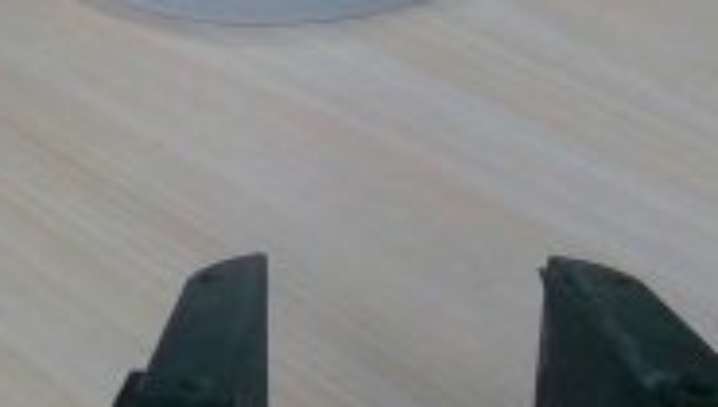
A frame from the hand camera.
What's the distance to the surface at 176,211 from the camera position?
approximately 18.4 cm
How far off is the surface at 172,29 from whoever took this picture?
approximately 21.3 cm
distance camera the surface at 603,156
approximately 17.7 cm
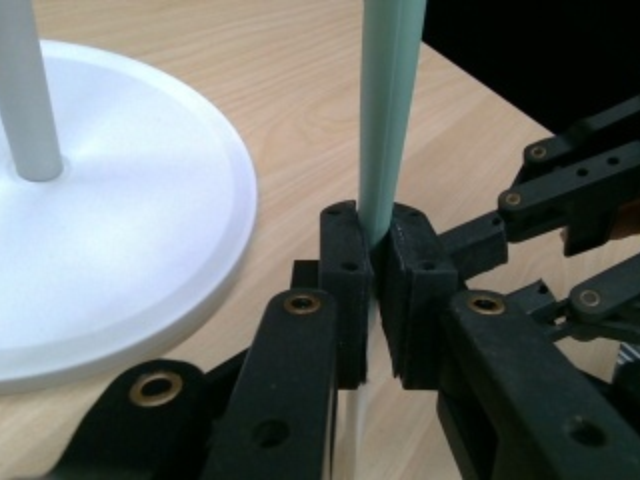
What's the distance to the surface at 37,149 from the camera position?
approximately 19.4 cm
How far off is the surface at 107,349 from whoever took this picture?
approximately 17.0 cm
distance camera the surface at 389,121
approximately 7.8 cm
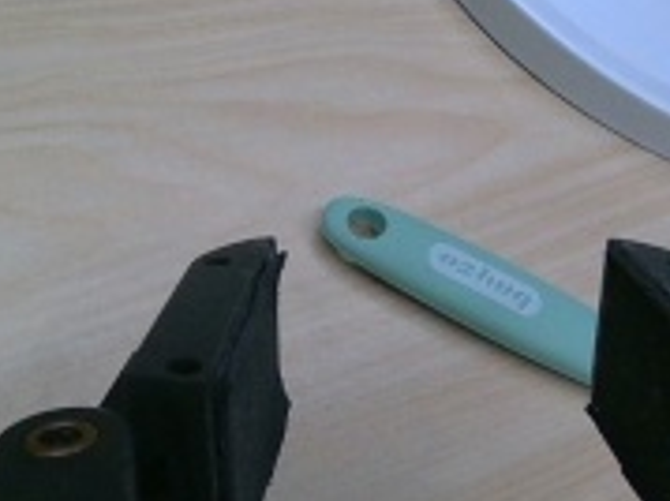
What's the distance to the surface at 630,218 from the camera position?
approximately 18.6 cm
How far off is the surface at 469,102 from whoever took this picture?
approximately 19.4 cm
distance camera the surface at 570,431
approximately 15.3 cm
